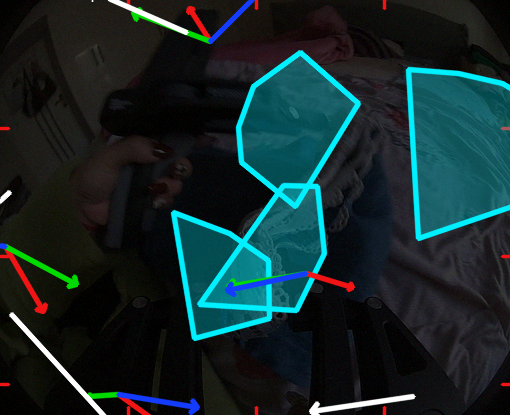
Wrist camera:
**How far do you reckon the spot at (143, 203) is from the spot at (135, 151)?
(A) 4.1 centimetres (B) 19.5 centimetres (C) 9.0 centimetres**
A

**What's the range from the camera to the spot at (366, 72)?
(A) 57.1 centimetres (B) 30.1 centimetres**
A

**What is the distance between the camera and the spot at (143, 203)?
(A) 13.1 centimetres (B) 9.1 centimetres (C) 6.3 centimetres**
A

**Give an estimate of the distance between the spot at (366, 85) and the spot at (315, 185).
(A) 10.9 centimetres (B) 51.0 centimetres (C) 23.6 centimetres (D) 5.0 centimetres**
B

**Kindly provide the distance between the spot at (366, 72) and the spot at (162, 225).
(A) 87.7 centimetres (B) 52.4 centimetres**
A

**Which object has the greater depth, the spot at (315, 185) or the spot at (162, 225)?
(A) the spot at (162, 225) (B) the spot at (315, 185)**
A

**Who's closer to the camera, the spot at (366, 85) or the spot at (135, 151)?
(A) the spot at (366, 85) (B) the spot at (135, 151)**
B

